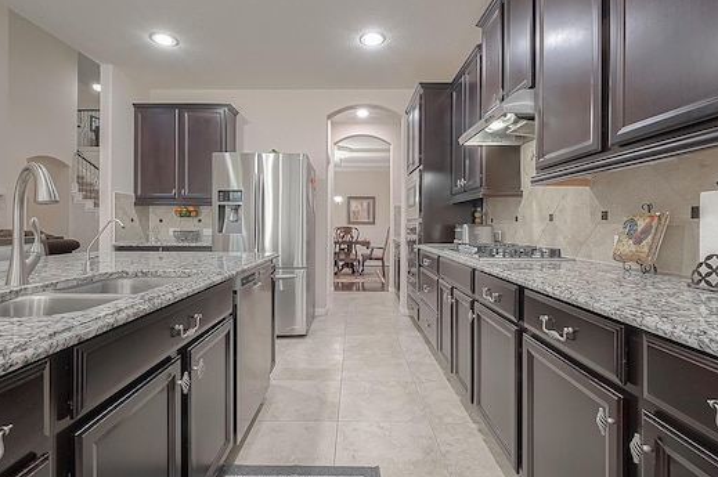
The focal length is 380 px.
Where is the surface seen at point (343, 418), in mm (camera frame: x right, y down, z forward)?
(-92, 1019, 2224)

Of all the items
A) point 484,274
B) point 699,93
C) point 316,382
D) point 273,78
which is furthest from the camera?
point 273,78

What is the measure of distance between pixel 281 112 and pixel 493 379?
3.87 m

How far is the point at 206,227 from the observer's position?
4.54m

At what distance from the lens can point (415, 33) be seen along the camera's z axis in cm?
316

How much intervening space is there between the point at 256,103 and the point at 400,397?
3.71 m

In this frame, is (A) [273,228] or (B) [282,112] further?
(B) [282,112]

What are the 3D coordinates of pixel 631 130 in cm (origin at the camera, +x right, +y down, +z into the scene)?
(90, -36, 128)

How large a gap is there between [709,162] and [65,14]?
4.09 m

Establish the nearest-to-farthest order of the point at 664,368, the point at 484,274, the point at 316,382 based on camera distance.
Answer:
1. the point at 664,368
2. the point at 484,274
3. the point at 316,382

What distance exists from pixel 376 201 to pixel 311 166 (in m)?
7.01

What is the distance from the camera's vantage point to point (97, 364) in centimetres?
76

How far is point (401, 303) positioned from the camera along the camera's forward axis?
4781 mm

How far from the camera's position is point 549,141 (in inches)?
70.9

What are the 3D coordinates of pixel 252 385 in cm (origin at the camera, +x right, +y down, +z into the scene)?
(-55, 75, 199)

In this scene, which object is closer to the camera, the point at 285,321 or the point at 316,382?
the point at 316,382

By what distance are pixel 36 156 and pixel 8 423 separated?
25.5 ft

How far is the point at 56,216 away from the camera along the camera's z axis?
6985 millimetres

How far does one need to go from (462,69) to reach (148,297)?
10.5 ft

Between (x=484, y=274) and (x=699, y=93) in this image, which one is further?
(x=484, y=274)

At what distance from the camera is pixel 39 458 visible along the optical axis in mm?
633

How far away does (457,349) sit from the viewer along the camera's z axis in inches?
94.7

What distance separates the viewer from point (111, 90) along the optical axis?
381 cm
